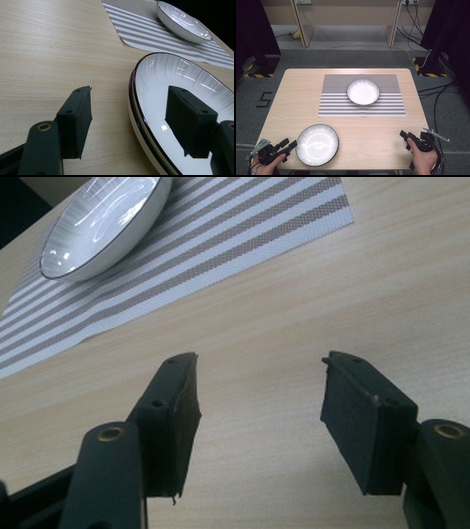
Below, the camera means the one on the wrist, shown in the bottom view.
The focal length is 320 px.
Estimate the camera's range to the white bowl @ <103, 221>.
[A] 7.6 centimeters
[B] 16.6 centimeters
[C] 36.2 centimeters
[C]
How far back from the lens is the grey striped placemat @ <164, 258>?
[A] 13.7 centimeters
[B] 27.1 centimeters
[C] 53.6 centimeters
[B]
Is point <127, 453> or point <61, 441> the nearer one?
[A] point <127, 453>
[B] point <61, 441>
[A]
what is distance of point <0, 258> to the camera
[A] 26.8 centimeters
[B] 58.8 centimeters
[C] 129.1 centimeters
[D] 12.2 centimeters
[B]
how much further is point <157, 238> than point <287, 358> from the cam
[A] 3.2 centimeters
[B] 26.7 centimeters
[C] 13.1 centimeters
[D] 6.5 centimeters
[C]
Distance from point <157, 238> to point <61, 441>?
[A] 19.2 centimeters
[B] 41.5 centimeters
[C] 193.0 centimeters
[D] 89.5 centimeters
[A]
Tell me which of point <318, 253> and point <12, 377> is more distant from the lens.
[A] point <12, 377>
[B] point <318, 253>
[A]
